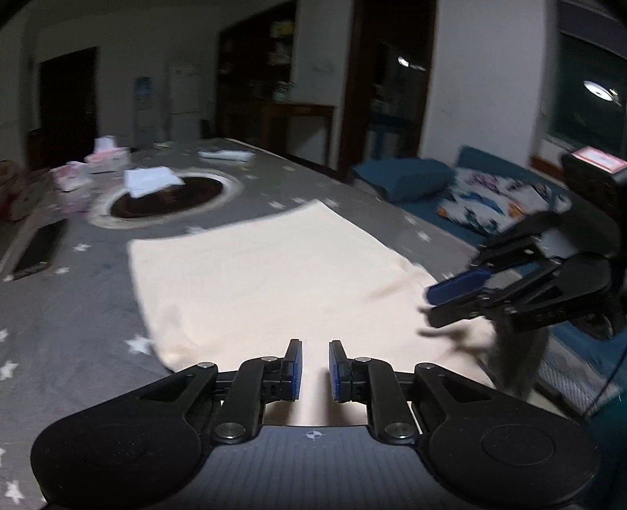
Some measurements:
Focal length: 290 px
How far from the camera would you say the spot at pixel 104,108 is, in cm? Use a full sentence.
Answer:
The camera is separated from the spot at pixel 104,108 by 304.8 centimeters.
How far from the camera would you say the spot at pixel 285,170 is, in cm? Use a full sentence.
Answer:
The camera is separated from the spot at pixel 285,170 by 64.8 centimeters.
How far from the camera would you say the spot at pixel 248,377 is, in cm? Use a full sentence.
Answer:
The camera is separated from the spot at pixel 248,377 by 8.8 centimeters.
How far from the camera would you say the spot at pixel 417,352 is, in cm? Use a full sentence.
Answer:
The camera is separated from the spot at pixel 417,352 by 21.9 centimeters.
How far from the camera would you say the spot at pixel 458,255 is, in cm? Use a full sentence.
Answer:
The camera is separated from the spot at pixel 458,255 by 38.1 centimeters.
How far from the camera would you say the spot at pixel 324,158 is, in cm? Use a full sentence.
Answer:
The camera is separated from the spot at pixel 324,158 by 273.8 centimeters.
